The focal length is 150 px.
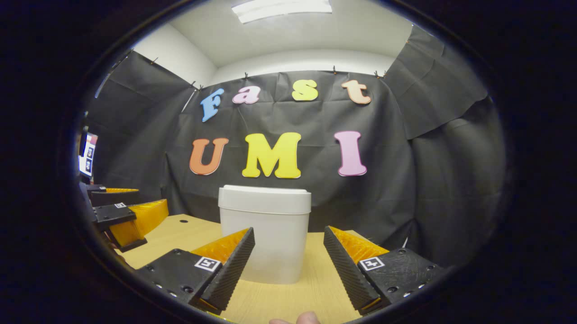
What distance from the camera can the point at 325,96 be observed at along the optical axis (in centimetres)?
86.7

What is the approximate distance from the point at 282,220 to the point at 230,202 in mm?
100

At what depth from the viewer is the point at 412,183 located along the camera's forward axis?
625mm

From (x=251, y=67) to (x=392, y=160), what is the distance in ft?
7.03

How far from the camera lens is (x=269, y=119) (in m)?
0.88

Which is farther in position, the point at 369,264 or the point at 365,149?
the point at 365,149

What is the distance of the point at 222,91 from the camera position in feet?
3.31

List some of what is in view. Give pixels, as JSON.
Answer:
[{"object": "bin", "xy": [265, 236]}]

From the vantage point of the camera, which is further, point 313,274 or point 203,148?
point 203,148

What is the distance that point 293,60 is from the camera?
4.727 ft

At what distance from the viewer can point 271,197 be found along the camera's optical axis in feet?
0.76

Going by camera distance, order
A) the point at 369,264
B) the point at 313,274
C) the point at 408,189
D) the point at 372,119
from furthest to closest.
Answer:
the point at 372,119 → the point at 408,189 → the point at 313,274 → the point at 369,264

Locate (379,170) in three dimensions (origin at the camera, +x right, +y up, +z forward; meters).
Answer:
(0.501, -0.021, 0.700)

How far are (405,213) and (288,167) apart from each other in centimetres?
80.1

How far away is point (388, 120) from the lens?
707 millimetres

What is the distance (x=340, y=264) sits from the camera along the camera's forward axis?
3.36 inches

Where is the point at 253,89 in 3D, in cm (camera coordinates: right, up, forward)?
(-30.6, 71.8, 97.4)

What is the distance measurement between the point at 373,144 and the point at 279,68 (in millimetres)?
1582
